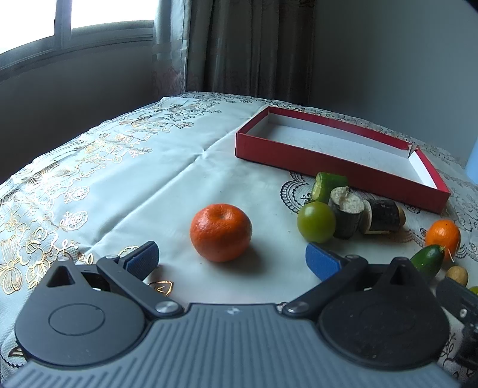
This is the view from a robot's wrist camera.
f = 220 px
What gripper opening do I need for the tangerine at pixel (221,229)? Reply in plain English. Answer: The true width of the tangerine at pixel (221,229) is 0.044 m.
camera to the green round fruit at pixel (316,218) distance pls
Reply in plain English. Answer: Looking through the camera, the green round fruit at pixel (316,218) is about 0.165 m away.
